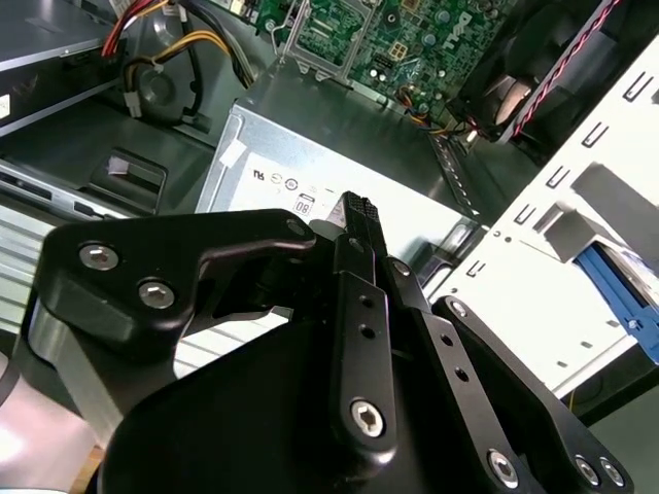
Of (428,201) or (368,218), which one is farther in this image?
(428,201)

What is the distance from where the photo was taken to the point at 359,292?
95 mm

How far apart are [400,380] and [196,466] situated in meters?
0.045

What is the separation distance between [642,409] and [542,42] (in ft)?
6.710

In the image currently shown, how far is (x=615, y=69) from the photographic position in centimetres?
16.1

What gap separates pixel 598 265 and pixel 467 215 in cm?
19.9

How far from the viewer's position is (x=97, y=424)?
0.218 ft

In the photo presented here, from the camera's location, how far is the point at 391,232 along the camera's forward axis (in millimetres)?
221

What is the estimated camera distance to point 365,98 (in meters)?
0.313

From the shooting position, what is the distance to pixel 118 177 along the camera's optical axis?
216 millimetres

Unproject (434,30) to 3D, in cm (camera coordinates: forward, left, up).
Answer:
(28.8, -7.5, 15.3)

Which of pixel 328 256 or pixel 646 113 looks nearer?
pixel 328 256

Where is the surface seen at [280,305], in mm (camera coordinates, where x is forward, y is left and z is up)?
(116, 14, -17)

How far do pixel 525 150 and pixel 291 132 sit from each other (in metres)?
0.114

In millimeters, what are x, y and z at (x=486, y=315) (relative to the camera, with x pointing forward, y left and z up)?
(461, -180, -80)

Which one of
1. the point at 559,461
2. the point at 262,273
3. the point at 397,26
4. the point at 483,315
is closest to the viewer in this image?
the point at 559,461

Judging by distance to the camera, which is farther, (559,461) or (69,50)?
(69,50)

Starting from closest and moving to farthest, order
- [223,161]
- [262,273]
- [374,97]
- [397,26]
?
[262,273] < [223,161] < [397,26] < [374,97]

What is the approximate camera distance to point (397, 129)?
0.944 feet

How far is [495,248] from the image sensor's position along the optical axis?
0.206 meters

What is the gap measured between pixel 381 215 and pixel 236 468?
0.171 meters

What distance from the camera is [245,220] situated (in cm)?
10.5

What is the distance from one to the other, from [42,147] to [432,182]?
0.233 meters
